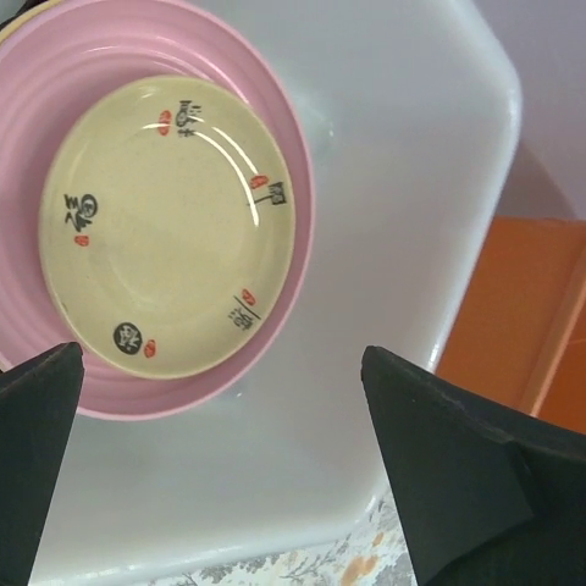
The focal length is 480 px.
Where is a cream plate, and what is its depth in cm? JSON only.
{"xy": [169, 210], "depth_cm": 25.0}
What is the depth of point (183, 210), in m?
0.256
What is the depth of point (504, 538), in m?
0.074
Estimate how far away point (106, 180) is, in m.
0.225
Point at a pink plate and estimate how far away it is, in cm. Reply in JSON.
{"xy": [82, 48], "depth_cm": 20.1}
